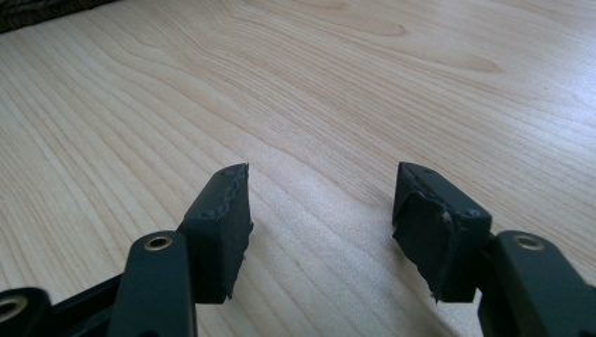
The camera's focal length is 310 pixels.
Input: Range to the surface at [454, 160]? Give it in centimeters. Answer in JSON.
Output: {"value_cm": 11.8}
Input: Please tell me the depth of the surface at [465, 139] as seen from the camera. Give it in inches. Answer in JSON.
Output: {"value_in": 4.8}
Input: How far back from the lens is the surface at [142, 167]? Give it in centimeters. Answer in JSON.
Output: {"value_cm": 13.3}
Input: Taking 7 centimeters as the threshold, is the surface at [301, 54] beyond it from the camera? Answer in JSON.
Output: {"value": true}
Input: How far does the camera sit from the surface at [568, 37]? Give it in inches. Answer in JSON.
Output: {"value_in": 5.8}
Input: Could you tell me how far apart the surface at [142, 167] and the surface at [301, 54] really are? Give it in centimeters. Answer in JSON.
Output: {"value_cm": 9.7}
